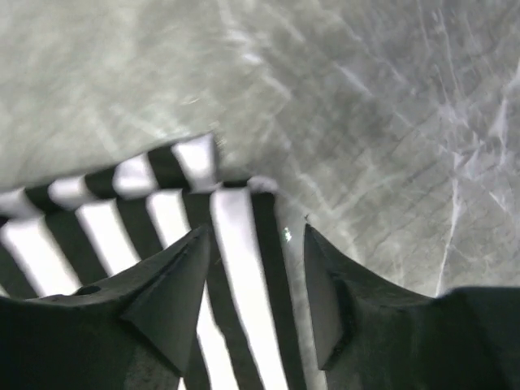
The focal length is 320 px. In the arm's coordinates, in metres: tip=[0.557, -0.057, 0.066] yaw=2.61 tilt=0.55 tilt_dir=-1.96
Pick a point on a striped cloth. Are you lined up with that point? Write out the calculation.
Striped cloth: at (75, 231)
Going straight down, the gripper lands at: (261, 211)
Gap right in the picture ~ -0.106 m
Gap up in the picture ~ -0.013 m
Picture right, in the arm's axes = (cos(yaw), sin(yaw)) = (cos(2.61), sin(2.61)) = (-0.862, 0.507)
Picture up, in the arm's axes = (-sin(yaw), cos(yaw)) = (-0.507, -0.862)
Move = gap right * picture right + gap up * picture up = -0.106 * (-0.862, 0.507) + (-0.013) * (-0.507, -0.862) = (0.098, -0.043) m
Goal = tip + move = (0.557, -0.057) + (0.098, -0.043) = (0.655, -0.100) m
Distance to move = sqrt(0.098**2 + (-0.043)**2) = 0.107 m
Lined up (within 0.02 m)? 0.107 >= 0.02, so no
